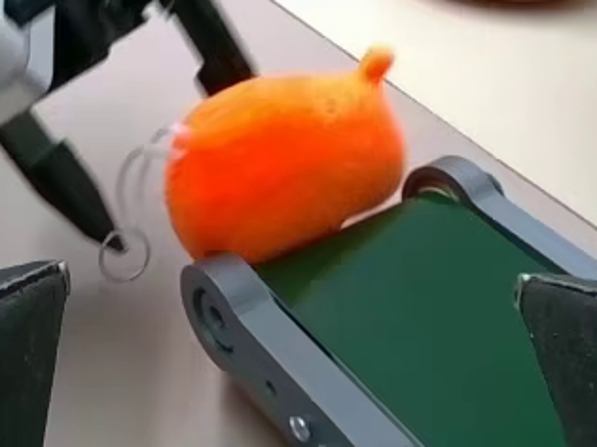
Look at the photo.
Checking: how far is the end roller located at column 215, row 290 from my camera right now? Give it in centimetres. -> roughly 23.5 cm
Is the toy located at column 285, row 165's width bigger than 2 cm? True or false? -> true
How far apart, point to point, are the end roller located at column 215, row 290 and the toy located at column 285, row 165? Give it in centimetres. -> roughly 4.7 cm
